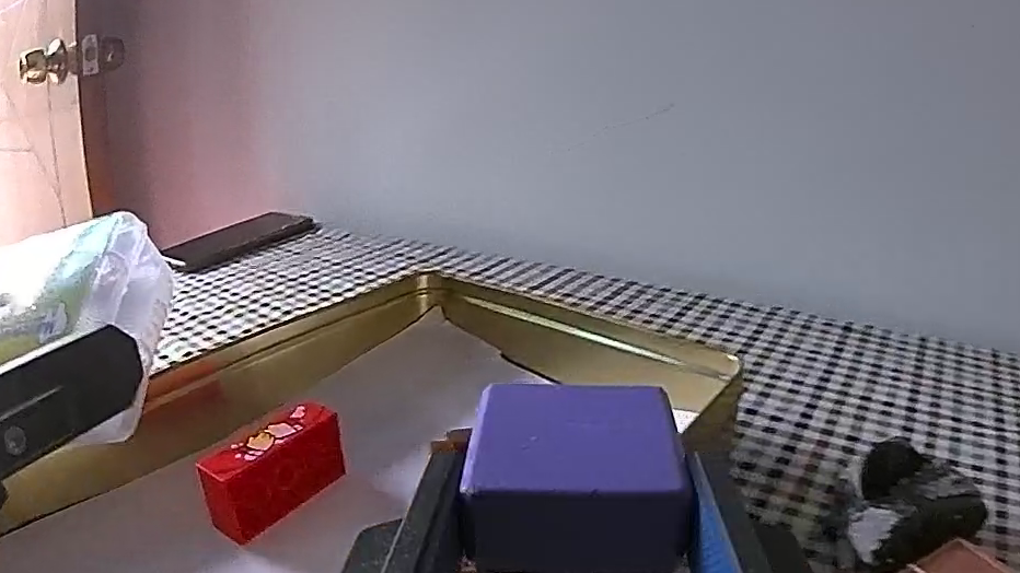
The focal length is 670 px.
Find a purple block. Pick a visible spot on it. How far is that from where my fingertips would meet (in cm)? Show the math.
Where the fingertips would meet: at (576, 477), depth ~ 12.9 cm
Purple block: at (577, 482), depth ~ 10.6 cm
Ahead = object depth - fingertip depth = 10.6 - 12.9 = -2.3 cm
Right of the fingertips ~ 0.0 cm
Down from the fingertips ~ -0.6 cm
Total distance = sqrt(ahead**2 + right**2 + down**2) = sqrt((-2.3)**2 + 0.0**2 + (-0.6)**2) = 2.4 cm
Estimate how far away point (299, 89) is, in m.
0.64
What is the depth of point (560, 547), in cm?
10.8
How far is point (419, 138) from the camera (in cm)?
58.7
